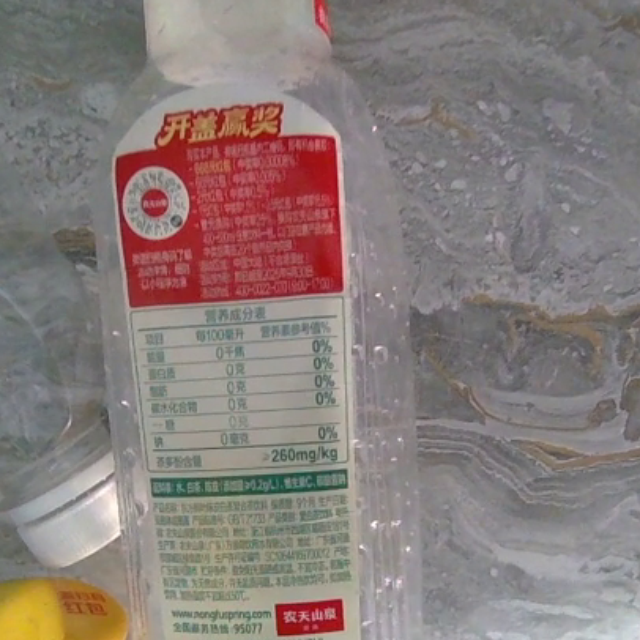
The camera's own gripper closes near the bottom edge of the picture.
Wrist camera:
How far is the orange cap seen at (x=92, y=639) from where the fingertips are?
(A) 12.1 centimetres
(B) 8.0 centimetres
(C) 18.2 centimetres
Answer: (B) 8.0 centimetres
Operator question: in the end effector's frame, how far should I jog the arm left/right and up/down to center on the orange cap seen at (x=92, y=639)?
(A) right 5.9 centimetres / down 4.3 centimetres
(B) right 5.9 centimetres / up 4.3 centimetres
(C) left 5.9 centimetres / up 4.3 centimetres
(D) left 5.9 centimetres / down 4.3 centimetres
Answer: (D) left 5.9 centimetres / down 4.3 centimetres
